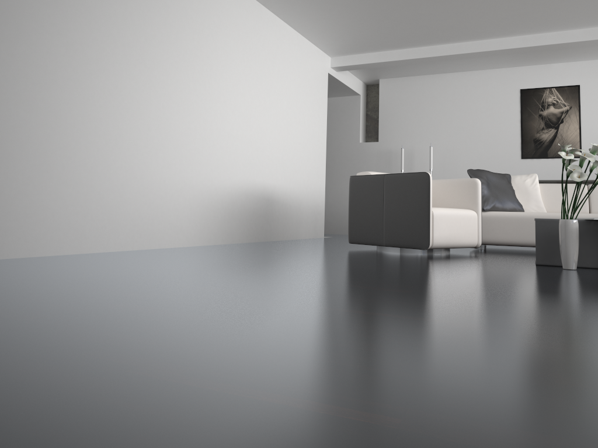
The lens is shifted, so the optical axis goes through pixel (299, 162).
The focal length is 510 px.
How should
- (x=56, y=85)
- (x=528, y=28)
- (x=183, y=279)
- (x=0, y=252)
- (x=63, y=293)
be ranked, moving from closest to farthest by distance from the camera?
(x=63, y=293) → (x=183, y=279) → (x=0, y=252) → (x=56, y=85) → (x=528, y=28)

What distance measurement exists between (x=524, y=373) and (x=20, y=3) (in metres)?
3.09

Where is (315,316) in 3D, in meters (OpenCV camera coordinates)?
(0.05, 0.44, 1.47)

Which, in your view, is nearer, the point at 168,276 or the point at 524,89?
the point at 168,276

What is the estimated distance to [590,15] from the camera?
5480mm

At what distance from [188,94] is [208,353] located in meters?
3.46

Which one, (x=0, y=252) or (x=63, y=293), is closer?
(x=63, y=293)

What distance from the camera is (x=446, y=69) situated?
758 cm

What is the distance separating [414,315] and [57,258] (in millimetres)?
2219

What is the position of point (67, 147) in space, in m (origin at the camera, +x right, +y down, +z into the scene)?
(-1.44, -0.09, 3.20)

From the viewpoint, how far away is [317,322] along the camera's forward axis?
1.39m

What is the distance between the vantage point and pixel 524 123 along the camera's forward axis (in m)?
7.25

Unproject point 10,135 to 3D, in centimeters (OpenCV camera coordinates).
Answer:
(-161, -15, 286)

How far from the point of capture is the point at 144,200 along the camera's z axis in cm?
381

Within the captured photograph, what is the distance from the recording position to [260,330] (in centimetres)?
127

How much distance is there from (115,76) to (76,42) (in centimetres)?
36

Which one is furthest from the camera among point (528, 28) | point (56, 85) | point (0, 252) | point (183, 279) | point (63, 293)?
point (528, 28)

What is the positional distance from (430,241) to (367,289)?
2054 mm

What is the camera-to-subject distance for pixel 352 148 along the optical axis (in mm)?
8327

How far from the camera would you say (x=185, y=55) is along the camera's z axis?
14.0 feet

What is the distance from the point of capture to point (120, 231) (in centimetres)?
358

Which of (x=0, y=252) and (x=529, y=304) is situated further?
(x=0, y=252)

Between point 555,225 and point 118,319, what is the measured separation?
302 cm
